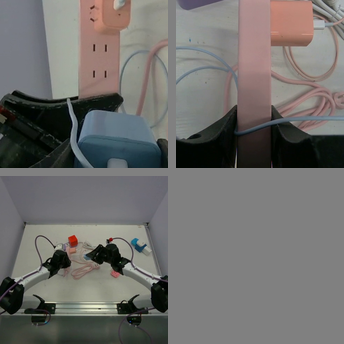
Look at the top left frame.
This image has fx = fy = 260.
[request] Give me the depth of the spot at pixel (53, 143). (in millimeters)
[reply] Depth: 261 millimeters.
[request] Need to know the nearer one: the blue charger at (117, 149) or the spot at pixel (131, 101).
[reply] That's the blue charger at (117, 149).
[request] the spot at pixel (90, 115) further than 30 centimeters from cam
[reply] No.
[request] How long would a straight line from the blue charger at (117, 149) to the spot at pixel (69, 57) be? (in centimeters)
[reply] The distance is about 49.1 centimeters.
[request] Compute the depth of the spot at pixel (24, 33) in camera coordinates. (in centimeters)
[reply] 72.8 centimeters.
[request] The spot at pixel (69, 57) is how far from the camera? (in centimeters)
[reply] Close to 60.3 centimeters.
